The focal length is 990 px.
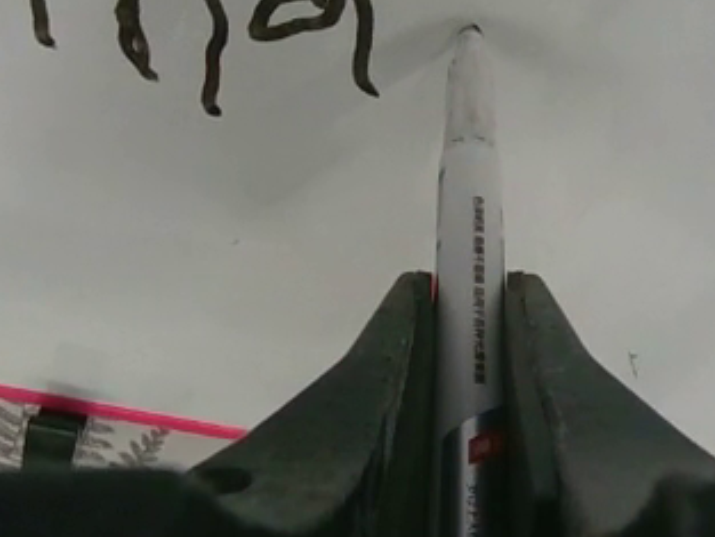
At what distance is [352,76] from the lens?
0.620 feet

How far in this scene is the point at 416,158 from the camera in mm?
204

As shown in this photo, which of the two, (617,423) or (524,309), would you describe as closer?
(617,423)

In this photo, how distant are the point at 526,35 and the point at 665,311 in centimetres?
8.9

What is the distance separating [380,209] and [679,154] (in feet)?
0.214

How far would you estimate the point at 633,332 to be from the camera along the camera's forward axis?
24.0 centimetres

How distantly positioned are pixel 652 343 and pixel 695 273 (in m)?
0.028

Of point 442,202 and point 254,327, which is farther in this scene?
point 254,327

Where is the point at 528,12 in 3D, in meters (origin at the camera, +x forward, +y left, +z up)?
(0.173, -0.031, 0.046)

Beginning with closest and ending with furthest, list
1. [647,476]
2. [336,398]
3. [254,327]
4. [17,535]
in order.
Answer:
[17,535] → [647,476] → [336,398] → [254,327]

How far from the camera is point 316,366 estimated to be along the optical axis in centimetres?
26.7

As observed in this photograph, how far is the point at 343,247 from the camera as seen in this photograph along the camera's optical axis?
0.748ft

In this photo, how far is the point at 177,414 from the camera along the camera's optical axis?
11.35 inches

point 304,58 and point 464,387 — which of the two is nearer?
point 464,387

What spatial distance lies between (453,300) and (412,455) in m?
0.040

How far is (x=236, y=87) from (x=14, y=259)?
81 millimetres

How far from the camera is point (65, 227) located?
23.2 cm

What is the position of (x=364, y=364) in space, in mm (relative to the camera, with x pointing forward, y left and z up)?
(108, -1, -10)

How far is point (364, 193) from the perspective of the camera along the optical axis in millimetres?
213

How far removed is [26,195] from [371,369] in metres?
0.143

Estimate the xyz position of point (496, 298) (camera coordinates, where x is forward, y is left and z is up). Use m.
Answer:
(0.131, -0.019, -0.004)

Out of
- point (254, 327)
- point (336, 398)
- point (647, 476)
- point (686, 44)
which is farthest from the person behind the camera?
point (254, 327)

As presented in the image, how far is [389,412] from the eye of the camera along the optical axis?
9.4 centimetres
